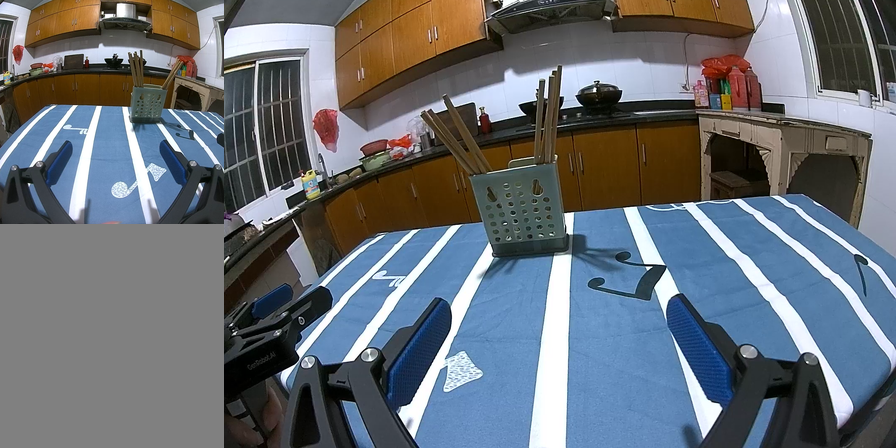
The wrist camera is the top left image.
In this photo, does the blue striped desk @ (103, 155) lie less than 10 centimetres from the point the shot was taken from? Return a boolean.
False
